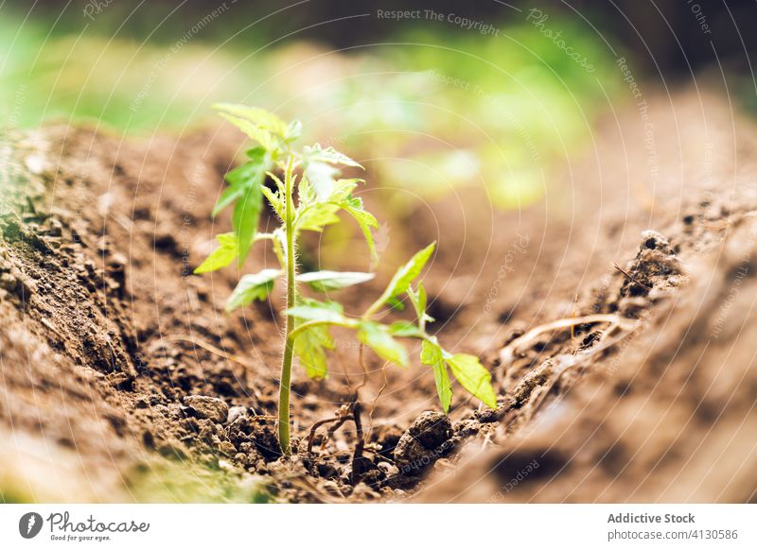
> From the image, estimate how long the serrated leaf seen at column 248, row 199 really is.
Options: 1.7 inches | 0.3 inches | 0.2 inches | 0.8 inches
1.7 inches
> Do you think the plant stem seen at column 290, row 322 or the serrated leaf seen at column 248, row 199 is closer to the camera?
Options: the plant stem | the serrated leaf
the serrated leaf
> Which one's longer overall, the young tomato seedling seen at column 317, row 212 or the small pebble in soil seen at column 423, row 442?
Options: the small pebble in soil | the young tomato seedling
the young tomato seedling
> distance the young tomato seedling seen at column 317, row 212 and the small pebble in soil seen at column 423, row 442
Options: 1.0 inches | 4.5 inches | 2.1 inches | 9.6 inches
4.5 inches
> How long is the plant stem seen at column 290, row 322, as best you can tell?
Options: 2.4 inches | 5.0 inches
5.0 inches
